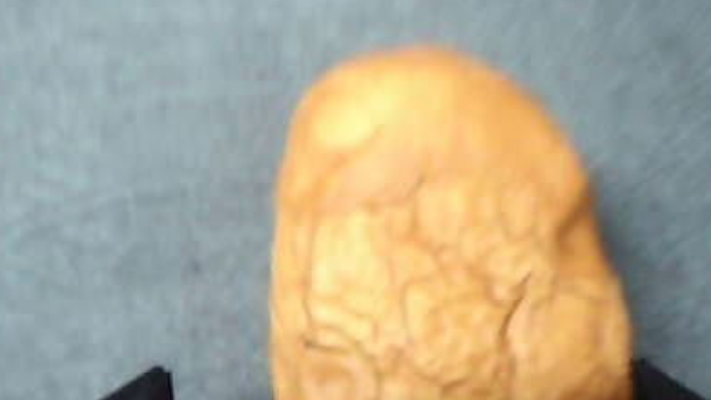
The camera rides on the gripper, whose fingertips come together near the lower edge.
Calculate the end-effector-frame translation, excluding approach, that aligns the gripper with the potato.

Right 0.4 centimetres; up 1.8 centimetres

